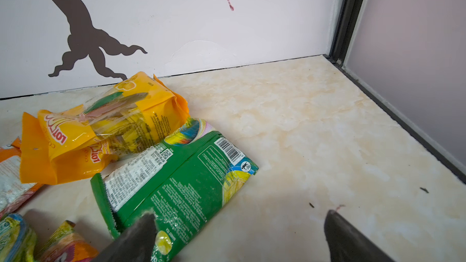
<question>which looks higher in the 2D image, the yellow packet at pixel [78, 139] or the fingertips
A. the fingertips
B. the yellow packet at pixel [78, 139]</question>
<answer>B. the yellow packet at pixel [78, 139]</answer>
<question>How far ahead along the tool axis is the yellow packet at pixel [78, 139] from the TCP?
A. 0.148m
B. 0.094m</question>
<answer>B. 0.094m</answer>
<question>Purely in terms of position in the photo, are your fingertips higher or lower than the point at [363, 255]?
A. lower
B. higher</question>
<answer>B. higher</answer>
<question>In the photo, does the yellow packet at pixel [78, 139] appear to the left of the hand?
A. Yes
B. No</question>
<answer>A. Yes</answer>
